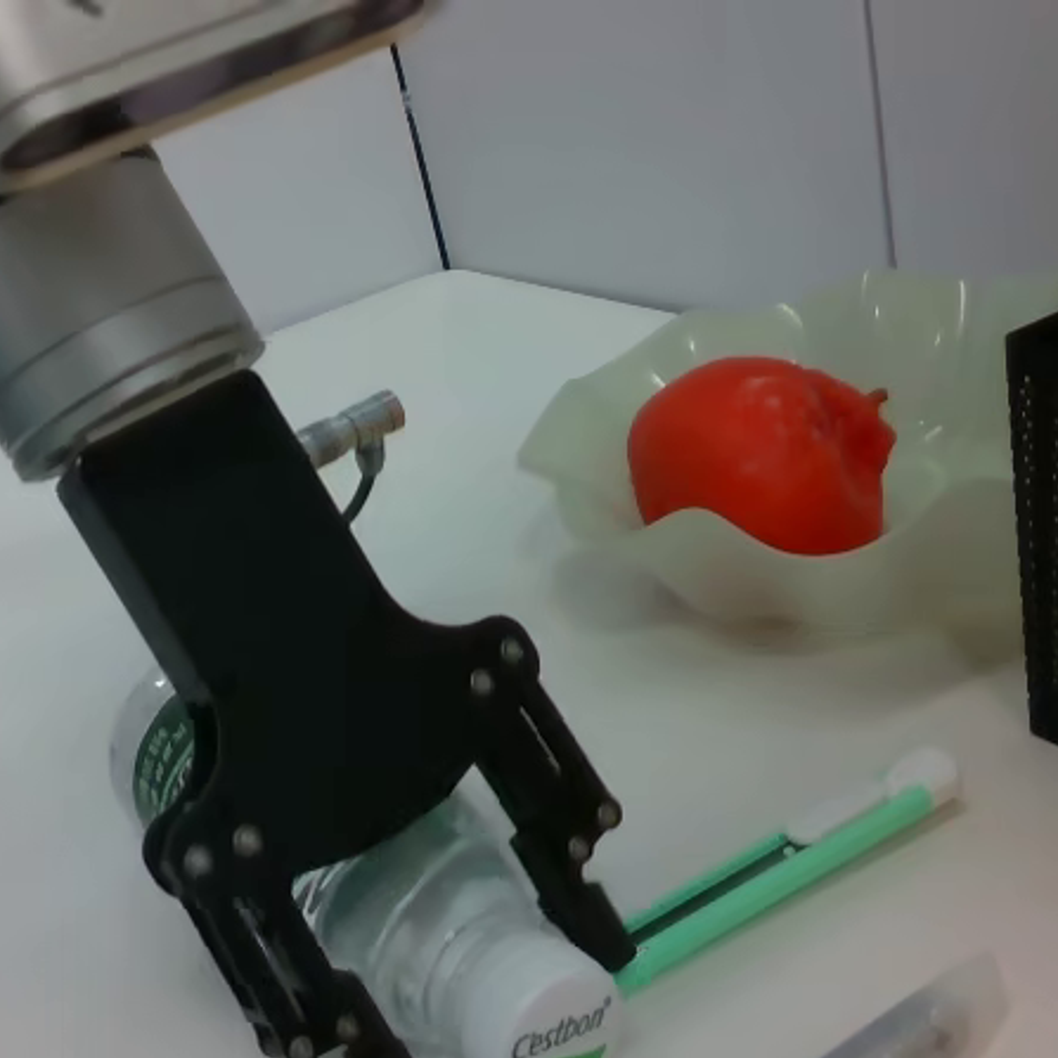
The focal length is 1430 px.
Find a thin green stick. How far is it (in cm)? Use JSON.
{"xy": [779, 869], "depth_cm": 33.7}
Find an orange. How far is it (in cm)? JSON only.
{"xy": [760, 455], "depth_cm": 43.4}
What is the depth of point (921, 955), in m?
0.316
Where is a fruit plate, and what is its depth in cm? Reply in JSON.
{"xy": [995, 581], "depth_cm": 40.3}
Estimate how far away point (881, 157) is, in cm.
59.5
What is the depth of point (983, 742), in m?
0.377
